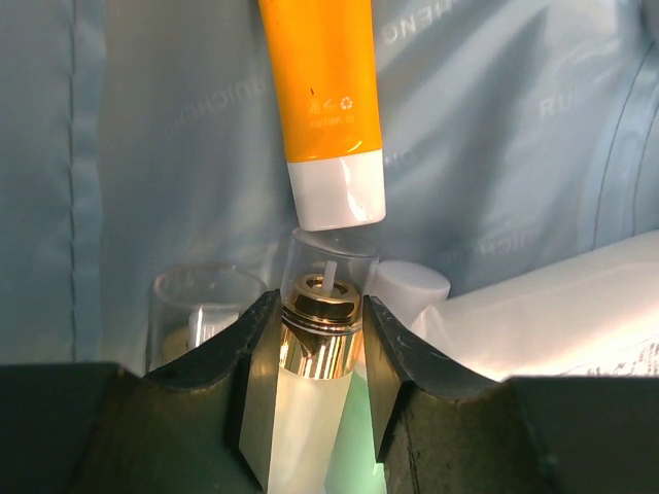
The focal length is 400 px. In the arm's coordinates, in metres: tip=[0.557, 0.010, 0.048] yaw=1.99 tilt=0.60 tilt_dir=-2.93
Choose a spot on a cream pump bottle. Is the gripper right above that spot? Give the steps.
Cream pump bottle: pixel (331, 265)
Spot straight below the gripper: (325, 302)
Error right in the picture ≈ 0.002 m
Error up in the picture ≈ 0.014 m
Picture right, in the arm's axes = (cos(yaw), sin(yaw)) = (cos(1.99), sin(1.99)) = (-0.407, 0.913)
Picture up, in the arm's axes = (-sin(yaw), cos(yaw)) = (-0.913, -0.407)
Move = error right × picture right + error up × picture up = 0.002 × (-0.407, 0.913) + 0.014 × (-0.913, -0.407) = (-0.014, -0.004) m
Goal = tip + move = (0.557, 0.010) + (-0.014, -0.004) = (0.543, 0.006) m
Distance to move = √((-0.014)² + (-0.004)²) = 0.015 m
Lined up (within 0.02 m)? 0.015 < 0.02, so yes
